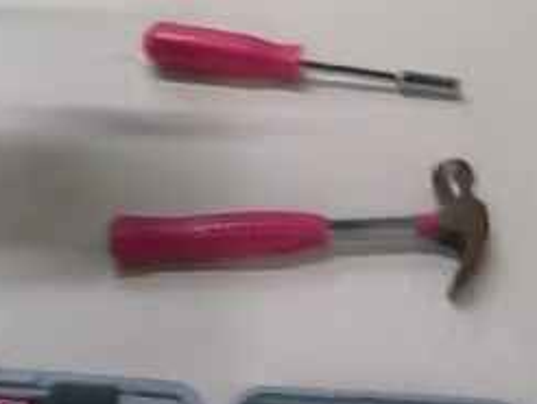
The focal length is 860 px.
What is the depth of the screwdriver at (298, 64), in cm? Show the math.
Actual size ≈ 17.2 cm
Edge pixels: (145, 44), (459, 86)
Size in pixels = sqrt((459 - 145)^2 + (86 - 44)^2) = 317 px
Distance from the camera = focal length * actual size / size in pixels = 860 * 17.2 / 317 = 46.7 cm
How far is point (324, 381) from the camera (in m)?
0.361
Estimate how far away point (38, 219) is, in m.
0.412
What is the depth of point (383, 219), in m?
0.403
